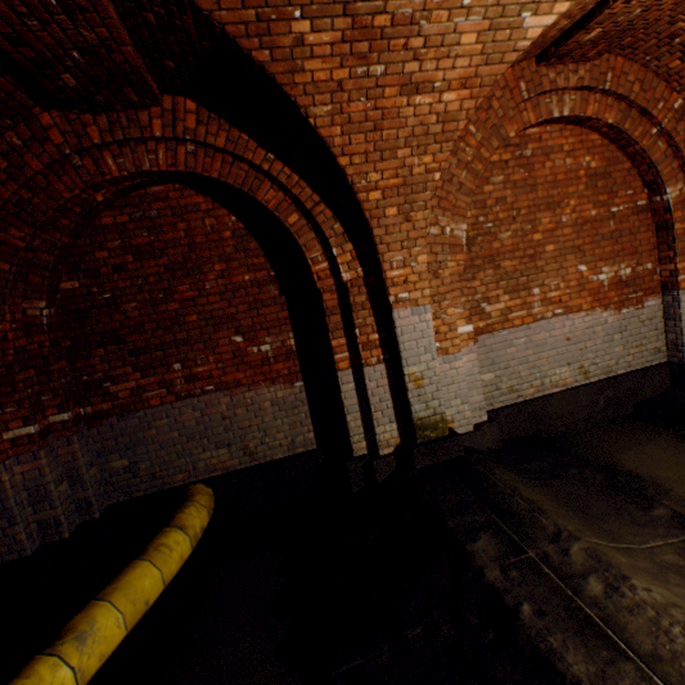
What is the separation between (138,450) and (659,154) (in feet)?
25.5

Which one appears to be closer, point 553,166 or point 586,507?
point 586,507

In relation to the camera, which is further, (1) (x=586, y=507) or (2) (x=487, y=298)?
(2) (x=487, y=298)

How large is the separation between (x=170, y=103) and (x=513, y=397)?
5427 mm

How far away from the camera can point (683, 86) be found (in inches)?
192

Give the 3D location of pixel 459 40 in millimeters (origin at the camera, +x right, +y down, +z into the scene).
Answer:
(972, -2509, 3274)

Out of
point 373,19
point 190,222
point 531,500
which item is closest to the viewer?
point 373,19

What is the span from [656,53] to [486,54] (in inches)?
114

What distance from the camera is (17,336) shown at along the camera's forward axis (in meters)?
4.34

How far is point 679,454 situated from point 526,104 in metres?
4.55

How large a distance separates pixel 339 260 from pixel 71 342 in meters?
3.26

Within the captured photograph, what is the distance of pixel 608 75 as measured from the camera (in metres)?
4.84

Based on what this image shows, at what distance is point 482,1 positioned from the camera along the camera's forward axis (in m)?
3.03

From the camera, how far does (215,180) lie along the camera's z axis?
4.47m

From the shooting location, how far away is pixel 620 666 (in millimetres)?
2230

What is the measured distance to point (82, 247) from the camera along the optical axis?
477 cm

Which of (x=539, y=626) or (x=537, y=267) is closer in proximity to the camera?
(x=539, y=626)

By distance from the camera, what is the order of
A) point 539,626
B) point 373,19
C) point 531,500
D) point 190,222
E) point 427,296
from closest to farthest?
point 539,626 → point 373,19 → point 531,500 → point 427,296 → point 190,222

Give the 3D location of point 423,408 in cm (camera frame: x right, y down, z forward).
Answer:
(94, 75, 476)

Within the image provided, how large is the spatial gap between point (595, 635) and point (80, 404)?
5.33m

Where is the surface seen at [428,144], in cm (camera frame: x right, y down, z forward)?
(85, -196, 395)

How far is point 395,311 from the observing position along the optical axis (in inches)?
178

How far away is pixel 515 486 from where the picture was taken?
3998 mm
